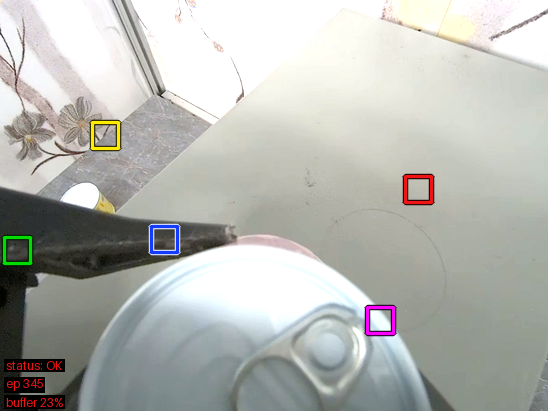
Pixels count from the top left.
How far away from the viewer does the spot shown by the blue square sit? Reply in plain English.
The depth of the spot shown by the blue square is 93 mm.
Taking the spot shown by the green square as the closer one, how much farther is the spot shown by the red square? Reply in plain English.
The spot shown by the red square sits deeper in the scene than the spot shown by the green square, by 106 mm.
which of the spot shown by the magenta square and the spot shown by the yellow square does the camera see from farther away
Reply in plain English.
As for the spot shown by the magenta square and the spot shown by the yellow square, the farther away is the spot shown by the yellow square.
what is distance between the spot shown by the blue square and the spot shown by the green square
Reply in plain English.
A straight line from the spot shown by the blue square to the spot shown by the green square would be 38 mm long.
